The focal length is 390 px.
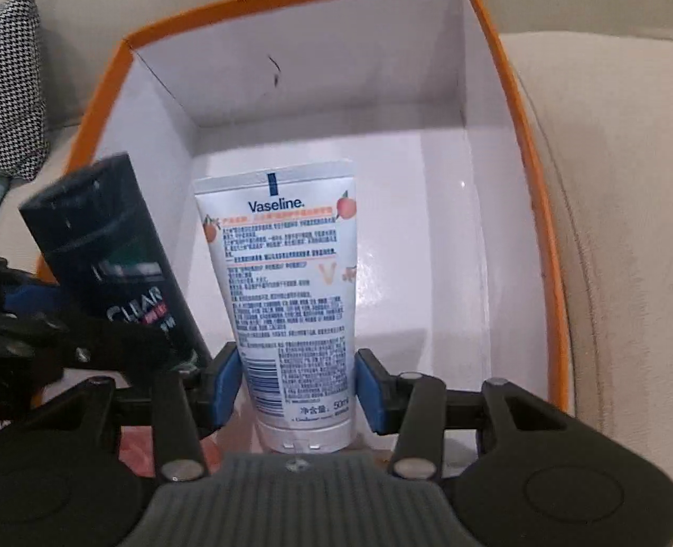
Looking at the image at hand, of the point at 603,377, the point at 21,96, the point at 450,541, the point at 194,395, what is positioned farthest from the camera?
the point at 21,96

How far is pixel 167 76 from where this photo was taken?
0.765 feet

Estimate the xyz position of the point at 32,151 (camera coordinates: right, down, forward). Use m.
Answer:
(-0.390, -0.155, 0.384)

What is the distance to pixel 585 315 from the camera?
20.5cm

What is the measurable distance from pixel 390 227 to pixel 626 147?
198mm

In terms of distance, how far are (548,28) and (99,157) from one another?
41.9cm

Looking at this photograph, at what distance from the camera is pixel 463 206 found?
0.235m

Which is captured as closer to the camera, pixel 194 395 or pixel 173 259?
pixel 194 395

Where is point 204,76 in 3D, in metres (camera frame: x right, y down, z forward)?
(-0.089, -0.134, 0.238)

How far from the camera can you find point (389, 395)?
0.316 feet

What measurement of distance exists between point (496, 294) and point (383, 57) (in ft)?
0.530

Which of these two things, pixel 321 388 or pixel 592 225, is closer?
pixel 321 388

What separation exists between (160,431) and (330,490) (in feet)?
0.115

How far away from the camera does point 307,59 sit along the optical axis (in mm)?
230

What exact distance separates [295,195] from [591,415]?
209 mm

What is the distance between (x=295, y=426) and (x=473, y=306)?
0.437 feet

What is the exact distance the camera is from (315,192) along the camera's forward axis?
0.311ft

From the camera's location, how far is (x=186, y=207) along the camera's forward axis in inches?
11.26

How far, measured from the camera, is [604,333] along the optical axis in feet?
0.649

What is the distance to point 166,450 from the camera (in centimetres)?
6.0

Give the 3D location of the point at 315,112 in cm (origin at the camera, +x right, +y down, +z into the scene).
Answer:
(-1.5, -11.8, 27.7)

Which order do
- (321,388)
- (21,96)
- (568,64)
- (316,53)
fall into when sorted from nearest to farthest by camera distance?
(321,388)
(316,53)
(568,64)
(21,96)

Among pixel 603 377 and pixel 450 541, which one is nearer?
pixel 450 541
